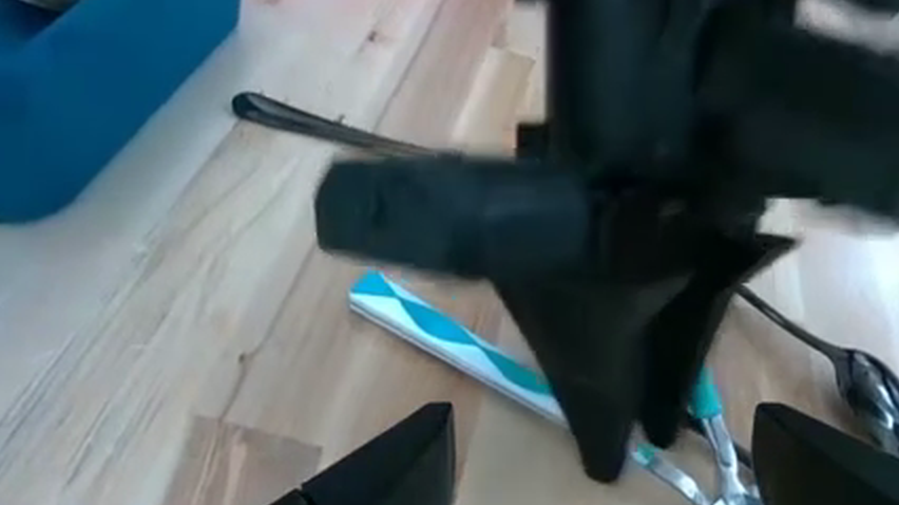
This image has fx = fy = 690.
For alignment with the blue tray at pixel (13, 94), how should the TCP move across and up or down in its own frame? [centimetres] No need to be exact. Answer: To line the gripper up with the blue tray at pixel (13, 94) in its own frame, it should move 16 centimetres left and 5 centimetres up.
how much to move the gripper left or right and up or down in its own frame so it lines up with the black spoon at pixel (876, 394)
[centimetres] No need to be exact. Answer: To center the black spoon at pixel (876, 394) on the tool axis, the gripper moves 12 centimetres right and 6 centimetres down.
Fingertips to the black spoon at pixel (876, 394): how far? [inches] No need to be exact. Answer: From the end effector fingertips to the black spoon at pixel (876, 394) it is 8 inches.
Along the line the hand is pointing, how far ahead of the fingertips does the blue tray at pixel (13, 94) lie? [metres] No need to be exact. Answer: Along the gripper's pointing direction, the blue tray at pixel (13, 94) lies ahead of the fingertips by 0.11 metres.
